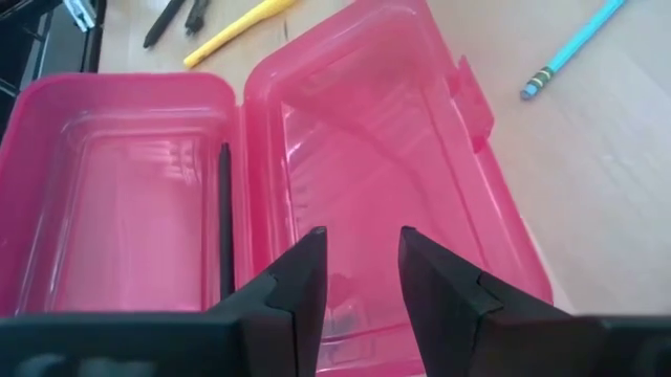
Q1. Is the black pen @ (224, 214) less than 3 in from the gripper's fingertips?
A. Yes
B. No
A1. B. No

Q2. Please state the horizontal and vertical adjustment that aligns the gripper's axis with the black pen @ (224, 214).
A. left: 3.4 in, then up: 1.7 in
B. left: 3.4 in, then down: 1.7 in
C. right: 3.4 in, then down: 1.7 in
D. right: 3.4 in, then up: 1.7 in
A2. B. left: 3.4 in, then down: 1.7 in

